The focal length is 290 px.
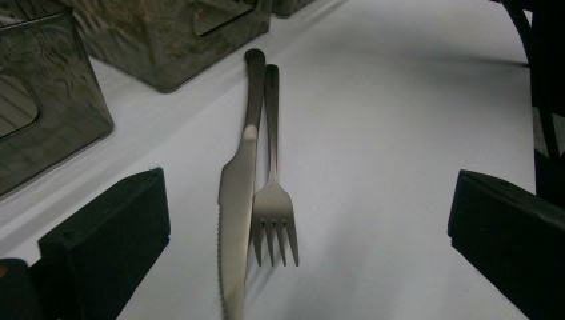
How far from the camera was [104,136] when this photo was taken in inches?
7.42

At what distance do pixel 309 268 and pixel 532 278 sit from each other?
3.98 inches

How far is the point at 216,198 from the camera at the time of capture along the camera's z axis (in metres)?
0.170

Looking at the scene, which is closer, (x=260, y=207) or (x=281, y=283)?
(x=281, y=283)

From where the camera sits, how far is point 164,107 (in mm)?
215

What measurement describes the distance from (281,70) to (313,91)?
0.039 metres

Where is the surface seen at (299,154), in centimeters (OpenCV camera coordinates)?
(1.1, -0.4, 19.9)

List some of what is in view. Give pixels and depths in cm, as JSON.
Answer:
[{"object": "fork", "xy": [273, 200], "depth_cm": 17.0}, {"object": "knife", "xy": [237, 200], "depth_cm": 16.7}]

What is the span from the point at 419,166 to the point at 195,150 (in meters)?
0.156

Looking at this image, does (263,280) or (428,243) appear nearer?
(263,280)

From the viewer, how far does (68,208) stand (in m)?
0.155

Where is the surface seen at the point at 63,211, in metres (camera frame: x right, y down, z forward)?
(-0.117, 0.027, 0.153)

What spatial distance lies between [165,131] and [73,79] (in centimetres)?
6.0

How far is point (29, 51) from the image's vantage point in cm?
13.2

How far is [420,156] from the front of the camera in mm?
212

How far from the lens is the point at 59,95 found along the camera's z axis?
0.151 m

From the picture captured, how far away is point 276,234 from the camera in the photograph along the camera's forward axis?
0.158m
